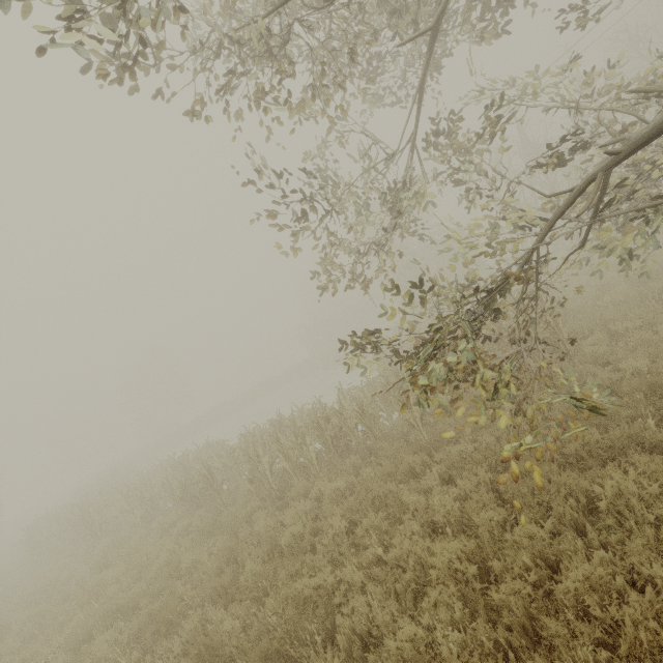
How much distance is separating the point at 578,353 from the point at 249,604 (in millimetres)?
8788

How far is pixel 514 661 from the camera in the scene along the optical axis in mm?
3096

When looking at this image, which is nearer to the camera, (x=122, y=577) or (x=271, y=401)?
(x=122, y=577)

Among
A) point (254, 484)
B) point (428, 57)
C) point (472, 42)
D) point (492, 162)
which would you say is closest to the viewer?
point (428, 57)

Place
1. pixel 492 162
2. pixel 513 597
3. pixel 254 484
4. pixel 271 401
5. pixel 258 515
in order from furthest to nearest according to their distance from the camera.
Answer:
pixel 271 401, pixel 492 162, pixel 254 484, pixel 258 515, pixel 513 597

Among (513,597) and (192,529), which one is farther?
(192,529)

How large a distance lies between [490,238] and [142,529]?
47.3 ft

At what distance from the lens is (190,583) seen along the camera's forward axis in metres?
7.35

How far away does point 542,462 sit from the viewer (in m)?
5.20

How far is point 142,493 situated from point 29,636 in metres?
5.04

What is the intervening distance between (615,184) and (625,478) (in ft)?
12.6

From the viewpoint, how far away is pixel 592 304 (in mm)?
11602

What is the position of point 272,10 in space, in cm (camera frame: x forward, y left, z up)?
(371, 66, 359)

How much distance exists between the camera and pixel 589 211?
15.7ft

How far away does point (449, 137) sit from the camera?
6938mm

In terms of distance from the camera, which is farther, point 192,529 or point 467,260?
point 192,529

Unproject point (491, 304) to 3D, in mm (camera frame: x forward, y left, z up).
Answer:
(5277, -2548, 437)

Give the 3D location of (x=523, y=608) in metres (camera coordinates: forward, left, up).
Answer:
(3.43, -1.99, -2.87)

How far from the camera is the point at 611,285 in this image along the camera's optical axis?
40.6 feet
